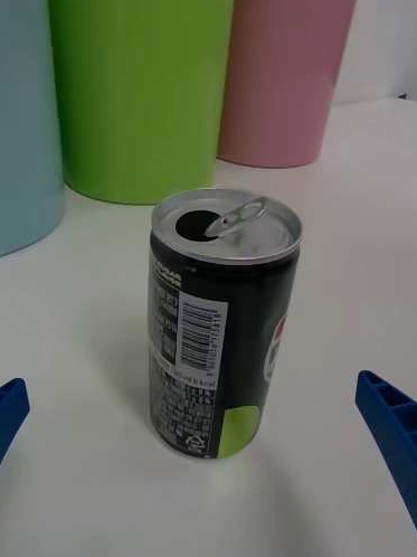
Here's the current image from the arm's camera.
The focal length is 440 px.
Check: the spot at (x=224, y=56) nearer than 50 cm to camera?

yep

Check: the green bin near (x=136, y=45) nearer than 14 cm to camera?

nope

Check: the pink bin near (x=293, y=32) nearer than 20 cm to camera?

nope

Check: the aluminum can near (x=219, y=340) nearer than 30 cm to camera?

yep

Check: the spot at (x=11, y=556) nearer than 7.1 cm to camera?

nope

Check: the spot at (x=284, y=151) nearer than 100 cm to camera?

yep

